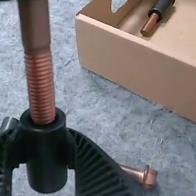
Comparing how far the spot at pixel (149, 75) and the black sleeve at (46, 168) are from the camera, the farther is the spot at pixel (149, 75).
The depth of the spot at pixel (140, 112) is 26.2 cm.
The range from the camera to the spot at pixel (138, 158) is 23.6 cm.
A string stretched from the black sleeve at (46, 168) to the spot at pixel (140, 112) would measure 15.4 cm.
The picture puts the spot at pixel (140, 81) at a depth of 25.2 cm.
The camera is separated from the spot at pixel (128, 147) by 24.3 cm.
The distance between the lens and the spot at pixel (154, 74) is 23.5 cm.
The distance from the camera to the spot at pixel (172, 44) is 31.3 cm.
